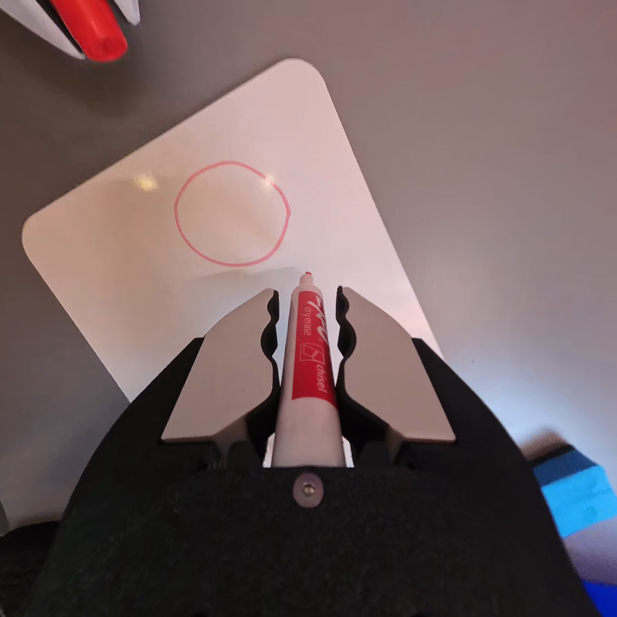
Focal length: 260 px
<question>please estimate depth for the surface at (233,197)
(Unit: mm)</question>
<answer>Around 171mm</answer>
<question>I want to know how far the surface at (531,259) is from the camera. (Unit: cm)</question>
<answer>Around 18cm</answer>
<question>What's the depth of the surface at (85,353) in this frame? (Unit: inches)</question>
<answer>Around 8in</answer>
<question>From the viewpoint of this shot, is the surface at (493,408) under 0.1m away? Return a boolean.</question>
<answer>False</answer>
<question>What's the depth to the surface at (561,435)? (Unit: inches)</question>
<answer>Around 8in</answer>
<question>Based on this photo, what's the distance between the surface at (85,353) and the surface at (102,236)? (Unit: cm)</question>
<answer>Around 9cm</answer>
